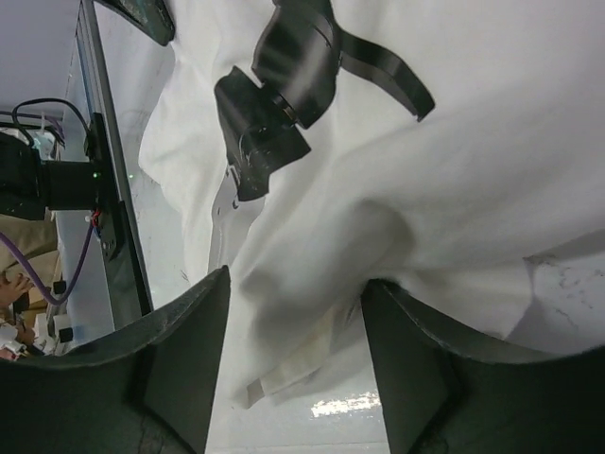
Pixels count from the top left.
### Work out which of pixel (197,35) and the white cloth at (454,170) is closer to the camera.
the white cloth at (454,170)

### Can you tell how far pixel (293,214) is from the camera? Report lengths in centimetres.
13.6cm

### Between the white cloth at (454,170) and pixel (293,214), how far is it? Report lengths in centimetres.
5.8cm

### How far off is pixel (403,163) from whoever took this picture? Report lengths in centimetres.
10.8cm

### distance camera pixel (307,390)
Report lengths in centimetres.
18.8cm

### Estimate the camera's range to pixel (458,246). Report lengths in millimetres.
113mm

